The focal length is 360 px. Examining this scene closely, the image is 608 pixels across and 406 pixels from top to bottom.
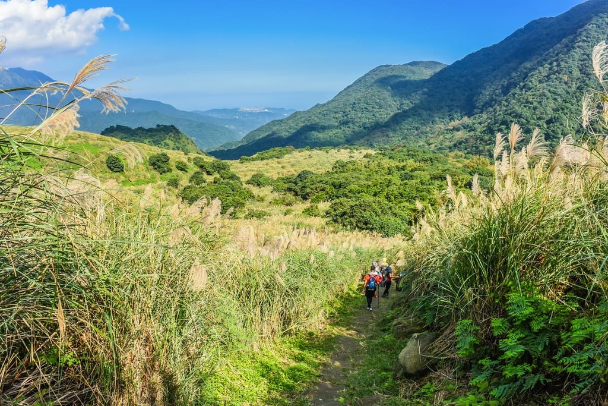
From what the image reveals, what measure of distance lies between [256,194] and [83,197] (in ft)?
112

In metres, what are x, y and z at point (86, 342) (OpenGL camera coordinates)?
(-1.65, -1.06, -2.73)

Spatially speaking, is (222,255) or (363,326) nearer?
(222,255)

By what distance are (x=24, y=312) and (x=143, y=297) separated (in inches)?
36.2

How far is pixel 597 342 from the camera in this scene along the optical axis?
2.74 metres

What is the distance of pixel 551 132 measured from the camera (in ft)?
191

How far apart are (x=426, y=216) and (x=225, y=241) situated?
547cm

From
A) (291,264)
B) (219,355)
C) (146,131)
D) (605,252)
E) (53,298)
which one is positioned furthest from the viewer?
(146,131)

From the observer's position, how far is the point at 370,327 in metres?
8.45

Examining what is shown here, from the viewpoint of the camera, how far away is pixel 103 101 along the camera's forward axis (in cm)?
318

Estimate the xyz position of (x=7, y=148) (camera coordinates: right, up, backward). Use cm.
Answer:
(-222, 41, -271)

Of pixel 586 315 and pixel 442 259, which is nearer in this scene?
pixel 586 315

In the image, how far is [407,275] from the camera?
8.22 m

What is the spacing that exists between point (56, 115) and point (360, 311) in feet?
28.6

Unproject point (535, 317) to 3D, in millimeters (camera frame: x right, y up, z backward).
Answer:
(2061, -1013, -3209)

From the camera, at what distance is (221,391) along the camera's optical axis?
4371 mm

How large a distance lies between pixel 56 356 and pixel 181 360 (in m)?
1.28

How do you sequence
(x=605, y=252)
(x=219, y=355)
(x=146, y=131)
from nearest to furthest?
(x=605, y=252) → (x=219, y=355) → (x=146, y=131)

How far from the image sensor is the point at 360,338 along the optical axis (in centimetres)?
775

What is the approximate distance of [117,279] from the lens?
296cm

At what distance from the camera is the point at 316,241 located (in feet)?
36.5

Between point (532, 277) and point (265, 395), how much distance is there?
359cm

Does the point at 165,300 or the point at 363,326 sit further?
the point at 363,326
